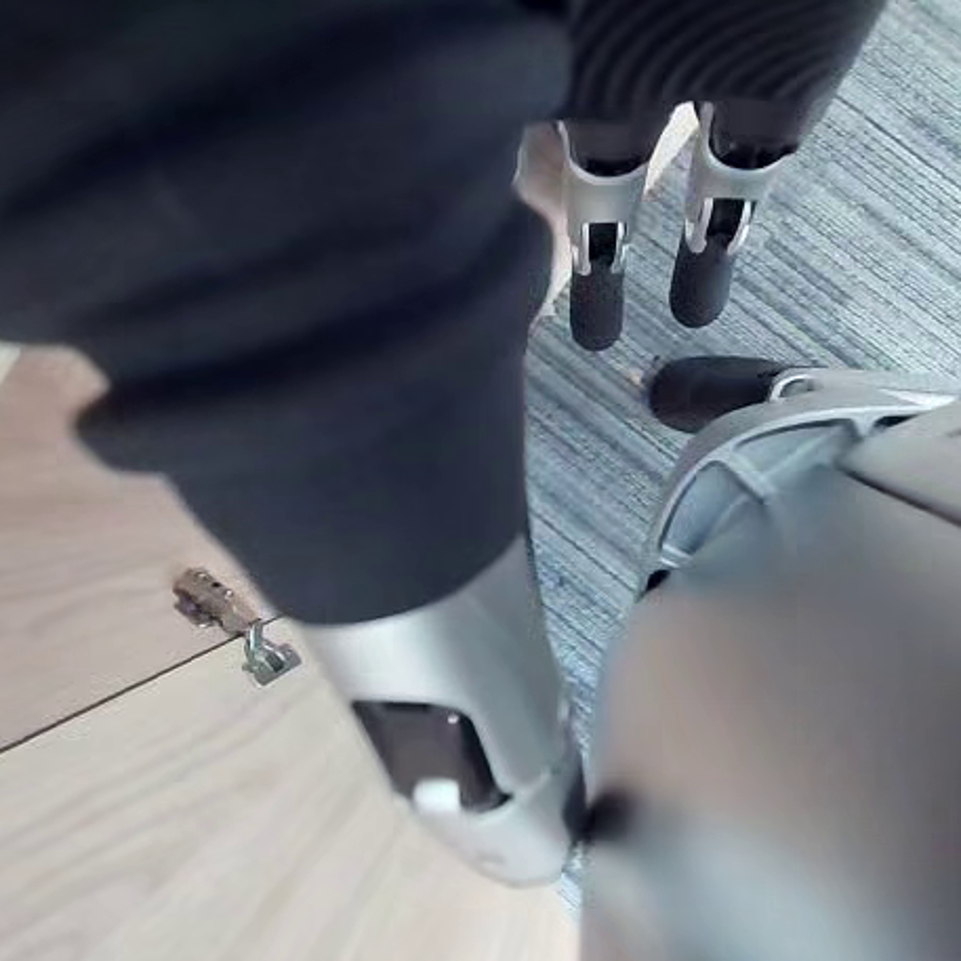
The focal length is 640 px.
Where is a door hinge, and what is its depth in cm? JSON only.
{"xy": [236, 621], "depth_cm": 47.0}
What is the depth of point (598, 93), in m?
0.071
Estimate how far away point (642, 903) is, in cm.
8.0
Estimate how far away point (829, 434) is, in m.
0.108
